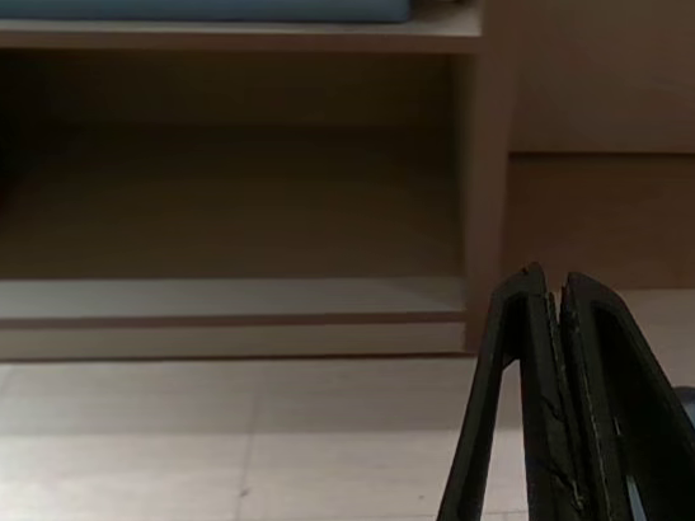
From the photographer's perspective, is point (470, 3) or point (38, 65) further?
point (38, 65)

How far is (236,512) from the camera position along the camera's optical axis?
2.924 ft

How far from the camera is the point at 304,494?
0.903 meters

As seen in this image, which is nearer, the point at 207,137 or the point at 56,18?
the point at 56,18

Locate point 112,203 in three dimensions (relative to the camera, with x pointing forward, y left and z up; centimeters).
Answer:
(124.0, 32.3, 7.8)

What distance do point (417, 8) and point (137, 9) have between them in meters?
0.272

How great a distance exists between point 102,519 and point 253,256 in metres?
0.385

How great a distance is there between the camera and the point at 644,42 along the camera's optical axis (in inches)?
52.31

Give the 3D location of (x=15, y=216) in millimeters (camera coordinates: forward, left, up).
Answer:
(1226, 446, 57)

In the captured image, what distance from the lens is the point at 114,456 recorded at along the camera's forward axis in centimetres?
96.7

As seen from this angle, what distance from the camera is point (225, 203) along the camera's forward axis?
1229mm

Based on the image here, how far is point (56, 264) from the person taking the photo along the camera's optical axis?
1134 millimetres

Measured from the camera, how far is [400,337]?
3.435 ft

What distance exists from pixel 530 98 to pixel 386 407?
666 millimetres

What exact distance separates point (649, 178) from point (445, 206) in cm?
42.8

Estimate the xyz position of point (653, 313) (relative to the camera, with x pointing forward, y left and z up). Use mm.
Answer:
(1096, -429, -71)

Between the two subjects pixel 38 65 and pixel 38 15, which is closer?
pixel 38 15

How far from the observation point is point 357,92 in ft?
4.498

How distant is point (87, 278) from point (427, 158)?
0.524m

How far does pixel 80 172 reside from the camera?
1.310 meters

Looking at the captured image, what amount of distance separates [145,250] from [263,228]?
0.513 feet
